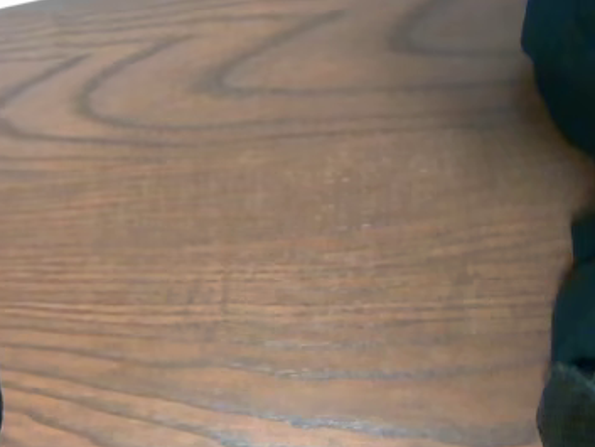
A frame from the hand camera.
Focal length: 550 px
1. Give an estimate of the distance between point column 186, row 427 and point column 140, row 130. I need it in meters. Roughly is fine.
Between point column 186, row 427 and point column 140, row 130, the distance is 0.20 meters.
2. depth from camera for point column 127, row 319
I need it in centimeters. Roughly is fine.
The z-distance from the camera to point column 127, row 319 is 36 centimeters.
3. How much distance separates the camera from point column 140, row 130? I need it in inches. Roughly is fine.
From the viewpoint of this photo, point column 140, row 130 is 15 inches away.
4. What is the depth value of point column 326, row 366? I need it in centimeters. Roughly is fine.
The z-distance from the camera to point column 326, row 366 is 32 centimeters.
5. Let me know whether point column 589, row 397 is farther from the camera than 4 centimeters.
Yes
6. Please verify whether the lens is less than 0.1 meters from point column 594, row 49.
No
